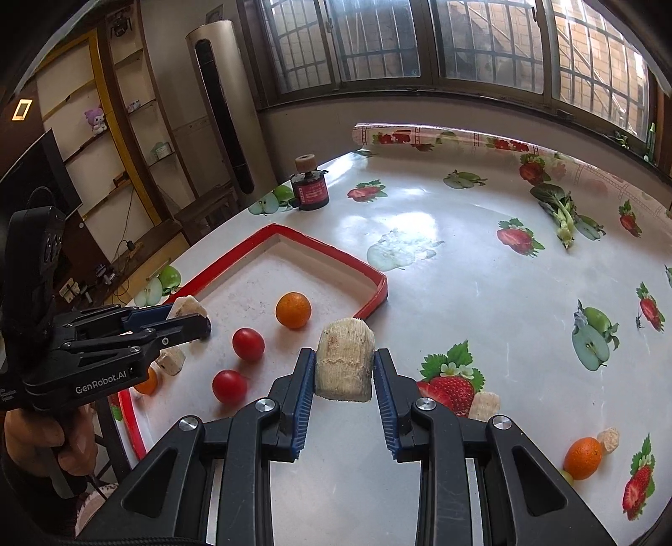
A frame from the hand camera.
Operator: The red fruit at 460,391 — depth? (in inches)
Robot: About 7.3 inches.
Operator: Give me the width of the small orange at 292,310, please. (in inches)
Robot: About 1.3 inches.
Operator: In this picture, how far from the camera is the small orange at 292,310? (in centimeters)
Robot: About 23.7 centimeters.
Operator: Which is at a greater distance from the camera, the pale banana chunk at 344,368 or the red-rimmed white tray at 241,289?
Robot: The red-rimmed white tray.
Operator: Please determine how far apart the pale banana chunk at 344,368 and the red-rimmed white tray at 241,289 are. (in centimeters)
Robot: About 23.8 centimeters.
